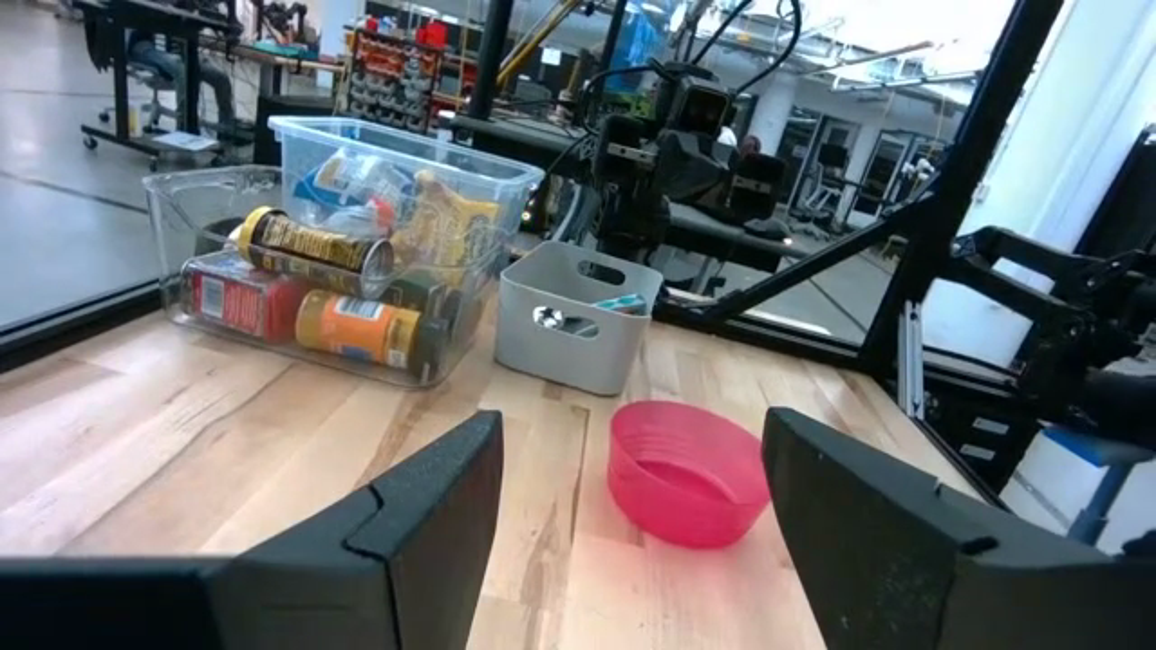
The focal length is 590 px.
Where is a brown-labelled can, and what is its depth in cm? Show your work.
Position in the image: (344, 262)
Edges: (241, 232), (389, 272)
Span in the image = √((389 − 241)² + (272 − 232)²) = 153 px
True span ≈ 11.4 cm
Distance from the camera = focal length × true span ÷ span in the image = 590 × 11.4 ÷ 153 = 44.0 cm
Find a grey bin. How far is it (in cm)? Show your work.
Position in the image: (575, 351)
Edges: (499, 294), (642, 337)
Span in the image = √((642 − 499)² + (337 − 294)²) = 149 px
True span ≈ 13.1 cm
Distance from the camera = focal length × true span ÷ span in the image = 590 × 13.1 ÷ 149 = 51.9 cm
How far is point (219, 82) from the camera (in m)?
4.08
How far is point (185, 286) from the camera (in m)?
0.45
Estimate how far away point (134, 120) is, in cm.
382.3
